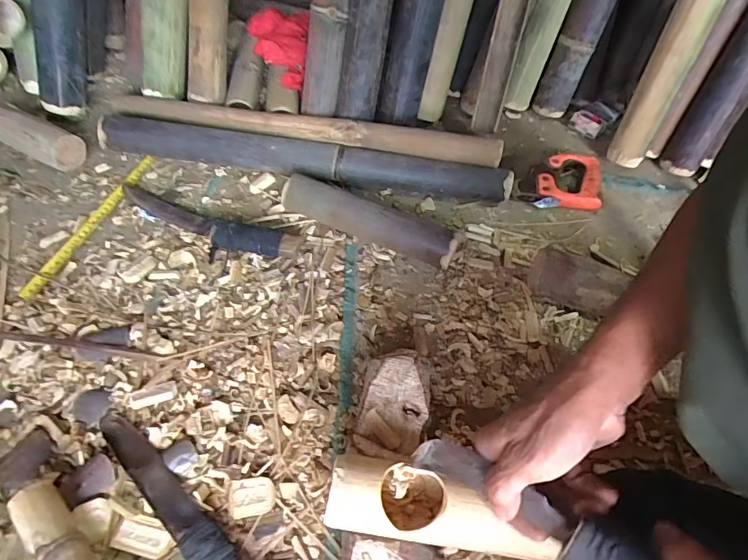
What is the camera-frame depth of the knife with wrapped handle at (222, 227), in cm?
66.7
